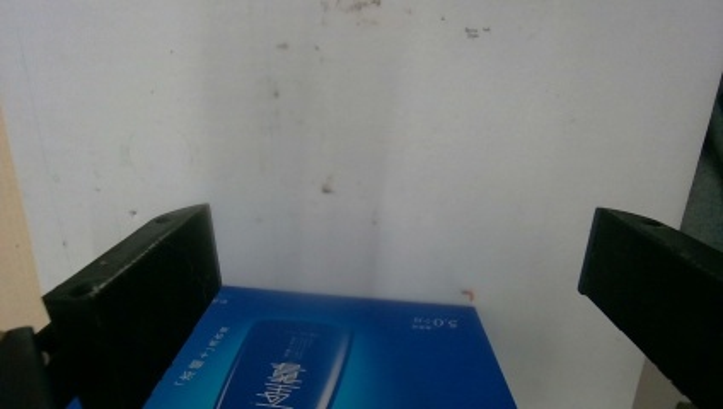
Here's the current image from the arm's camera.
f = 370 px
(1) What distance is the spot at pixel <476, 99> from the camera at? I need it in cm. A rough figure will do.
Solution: Approx. 25 centimeters.
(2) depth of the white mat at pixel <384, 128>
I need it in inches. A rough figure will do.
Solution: Approx. 10 inches.
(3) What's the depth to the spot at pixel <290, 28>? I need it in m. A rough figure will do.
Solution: Approx. 0.25 meters.
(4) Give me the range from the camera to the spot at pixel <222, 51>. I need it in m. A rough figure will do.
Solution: Approx. 0.25 meters.
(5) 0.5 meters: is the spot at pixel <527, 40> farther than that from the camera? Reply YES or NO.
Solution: NO.
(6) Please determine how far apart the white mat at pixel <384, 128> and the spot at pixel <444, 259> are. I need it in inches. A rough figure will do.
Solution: Approx. 4 inches.
